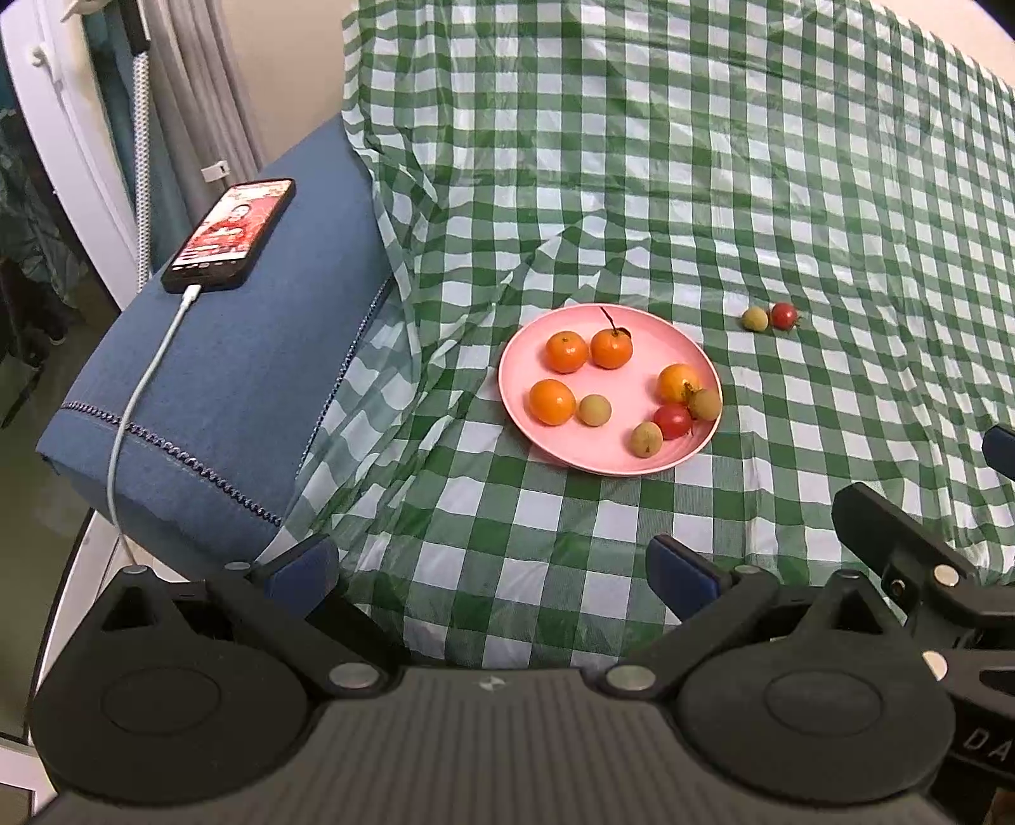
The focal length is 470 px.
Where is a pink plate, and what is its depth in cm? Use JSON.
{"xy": [601, 450], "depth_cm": 37.6}
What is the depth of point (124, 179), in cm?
58.4
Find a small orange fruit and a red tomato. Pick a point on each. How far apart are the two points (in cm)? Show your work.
Small orange fruit: at (551, 402), depth: about 37.8 cm
Red tomato: at (674, 419), depth: about 36.5 cm
Difference across the image: about 10.2 cm
Depth difference = 37.8 - 36.5 = 1.3 cm
Distance = sqrt(difference across the image^2 + depth difference^2) = sqrt(10.2^2 + 1.3^2) = 10.3 cm
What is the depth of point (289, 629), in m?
0.069
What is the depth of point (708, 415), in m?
0.359
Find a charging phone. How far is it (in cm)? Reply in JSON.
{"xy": [216, 256], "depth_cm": 30.0}
